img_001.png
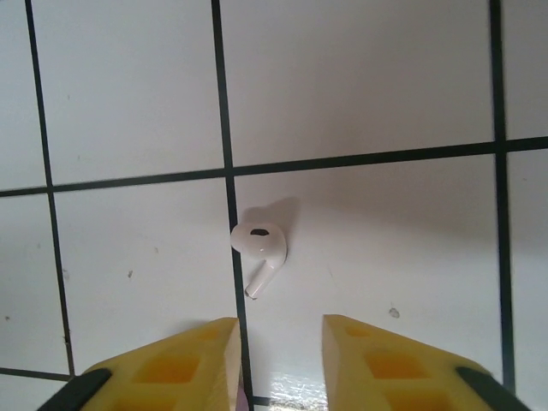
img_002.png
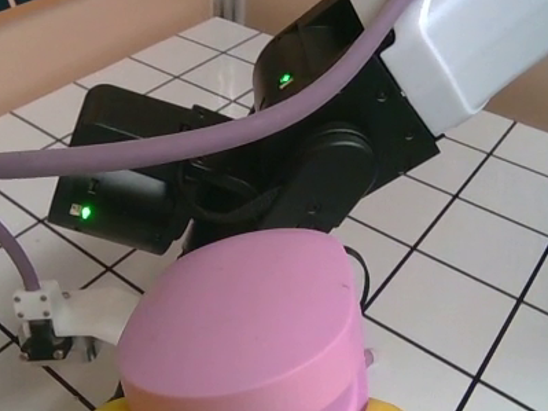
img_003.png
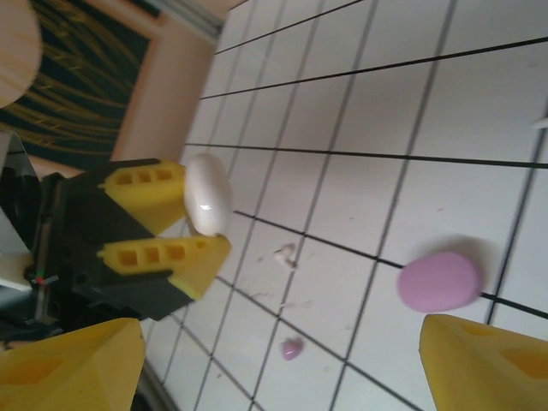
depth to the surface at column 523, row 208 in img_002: 57.5 cm
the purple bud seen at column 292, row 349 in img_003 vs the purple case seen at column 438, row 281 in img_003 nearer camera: the purple case
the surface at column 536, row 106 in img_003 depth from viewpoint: 25.0 cm
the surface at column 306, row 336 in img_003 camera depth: 35.4 cm
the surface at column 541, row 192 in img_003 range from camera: 23.5 cm
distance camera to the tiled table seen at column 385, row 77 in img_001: 12.2 cm
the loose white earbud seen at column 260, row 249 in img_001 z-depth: 13.2 cm
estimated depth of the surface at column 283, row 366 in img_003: 36.8 cm
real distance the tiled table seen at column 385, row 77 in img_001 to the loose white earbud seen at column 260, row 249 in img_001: 7.9 cm
